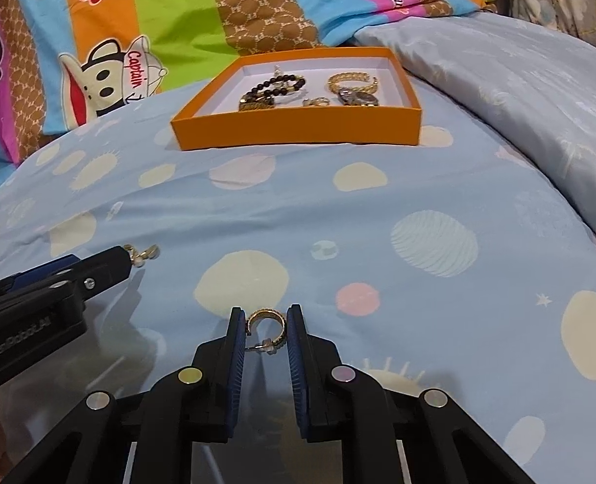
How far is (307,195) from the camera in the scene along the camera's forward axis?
19.1cm

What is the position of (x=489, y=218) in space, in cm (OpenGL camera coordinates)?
(11.9, 1.5, -16.0)

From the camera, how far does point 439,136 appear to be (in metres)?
0.223

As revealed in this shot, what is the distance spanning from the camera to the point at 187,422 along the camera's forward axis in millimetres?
60

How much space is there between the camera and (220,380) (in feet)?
0.243

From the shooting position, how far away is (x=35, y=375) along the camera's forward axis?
119mm

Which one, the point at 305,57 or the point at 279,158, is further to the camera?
the point at 305,57

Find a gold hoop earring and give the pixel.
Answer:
(265,324)

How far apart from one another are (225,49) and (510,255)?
0.518 metres

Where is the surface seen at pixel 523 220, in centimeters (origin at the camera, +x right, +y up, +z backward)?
(14.6, 1.3, -15.6)

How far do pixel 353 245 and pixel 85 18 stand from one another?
62.7cm

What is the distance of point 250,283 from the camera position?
152mm

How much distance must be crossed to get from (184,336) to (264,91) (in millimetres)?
251

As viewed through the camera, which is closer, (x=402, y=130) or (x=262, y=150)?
(x=402, y=130)

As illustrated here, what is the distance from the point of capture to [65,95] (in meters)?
0.401

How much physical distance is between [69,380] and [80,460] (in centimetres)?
11.8

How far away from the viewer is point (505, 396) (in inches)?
3.80
